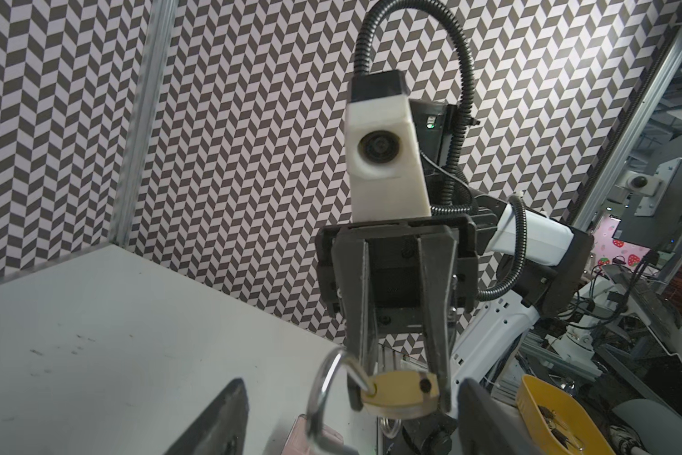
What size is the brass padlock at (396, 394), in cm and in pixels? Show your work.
True span ≈ 3.0 cm
Opposite edges: (361, 394), (438, 394)
Span in pixels = 438 - 361 = 77 px
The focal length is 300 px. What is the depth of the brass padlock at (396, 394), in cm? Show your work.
Depth = focal length · true span / span in pixels = 300 · 3.0 / 77 = 11.7 cm
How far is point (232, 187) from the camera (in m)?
0.744
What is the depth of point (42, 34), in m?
0.470
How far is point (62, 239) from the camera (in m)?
0.625
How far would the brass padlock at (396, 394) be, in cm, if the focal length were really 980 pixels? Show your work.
Depth = focal length · true span / span in pixels = 980 · 3.0 / 77 = 38.2 cm
